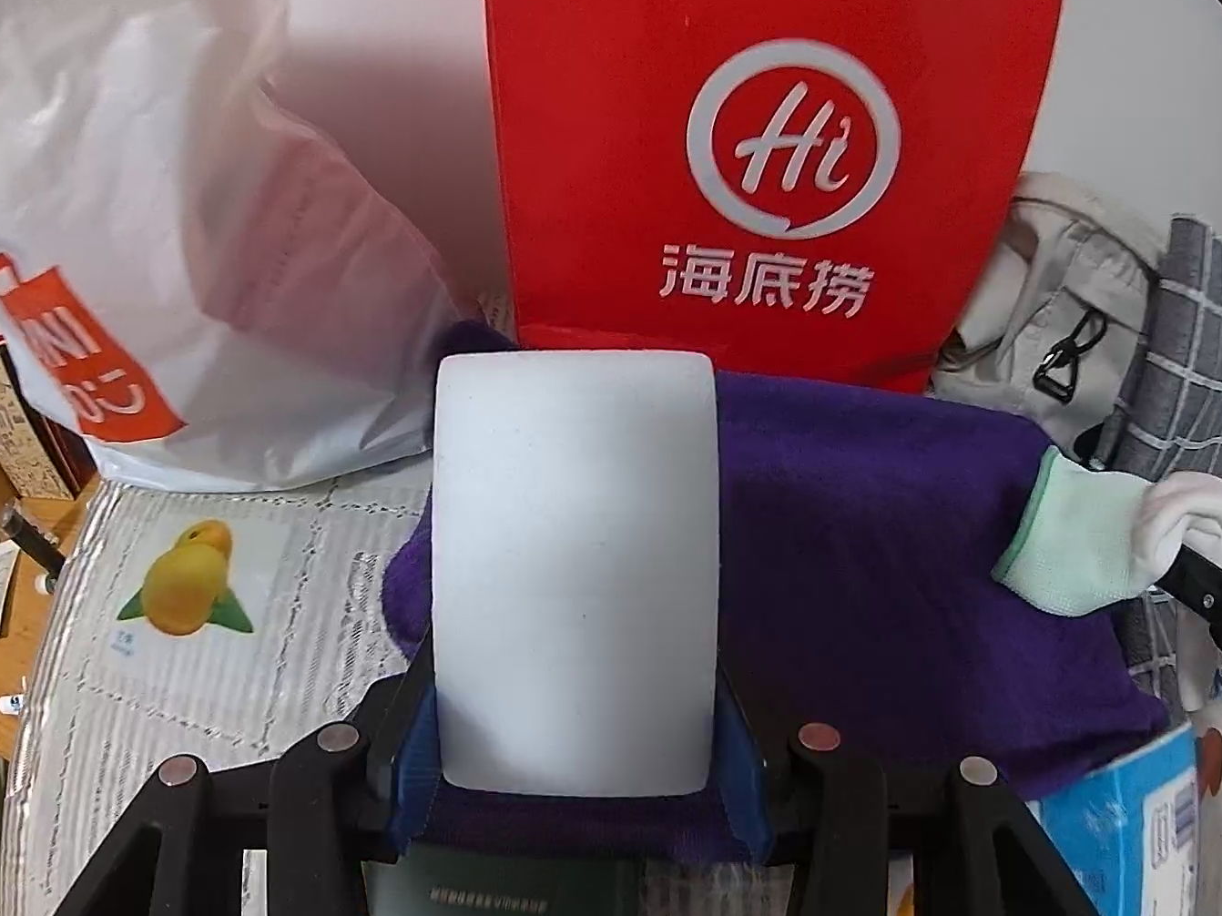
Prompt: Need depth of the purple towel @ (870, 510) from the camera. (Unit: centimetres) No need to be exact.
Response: 25 centimetres

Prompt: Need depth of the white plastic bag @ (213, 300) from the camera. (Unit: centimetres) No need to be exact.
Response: 14 centimetres

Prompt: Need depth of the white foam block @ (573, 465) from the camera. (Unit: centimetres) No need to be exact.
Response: 10 centimetres

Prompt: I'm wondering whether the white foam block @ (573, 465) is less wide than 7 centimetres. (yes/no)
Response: yes

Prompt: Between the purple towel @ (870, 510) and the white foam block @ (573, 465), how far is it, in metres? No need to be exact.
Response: 0.22 metres

